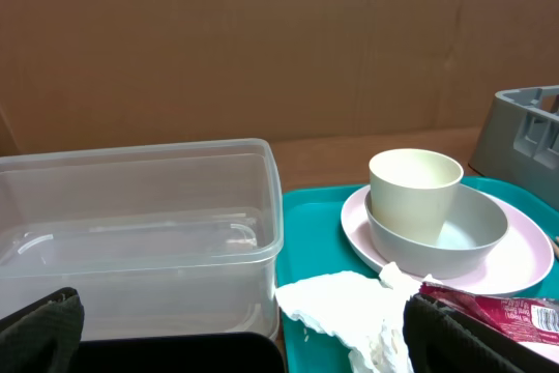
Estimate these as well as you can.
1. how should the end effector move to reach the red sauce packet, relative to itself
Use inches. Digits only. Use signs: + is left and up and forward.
-8.1, -4.7, 4.1
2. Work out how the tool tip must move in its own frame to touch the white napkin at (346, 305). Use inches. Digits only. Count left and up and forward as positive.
-3.0, -4.7, 4.7
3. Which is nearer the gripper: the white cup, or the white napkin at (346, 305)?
white napkin
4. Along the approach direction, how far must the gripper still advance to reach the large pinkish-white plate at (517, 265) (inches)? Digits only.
6.5
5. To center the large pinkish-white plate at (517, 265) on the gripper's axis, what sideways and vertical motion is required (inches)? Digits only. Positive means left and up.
-9.6, -4.8
